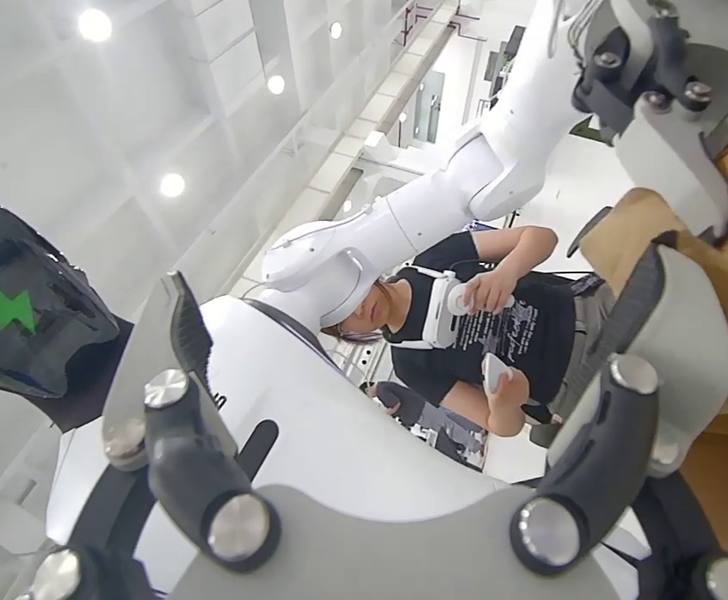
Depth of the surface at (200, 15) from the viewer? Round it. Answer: Around 370 centimeters
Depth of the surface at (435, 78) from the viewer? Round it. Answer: Around 615 centimeters
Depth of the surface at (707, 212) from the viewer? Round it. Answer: Around 10 centimeters
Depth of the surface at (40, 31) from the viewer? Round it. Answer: Around 302 centimeters
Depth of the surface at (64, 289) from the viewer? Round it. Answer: Around 49 centimeters
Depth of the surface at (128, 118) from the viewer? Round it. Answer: Around 383 centimeters
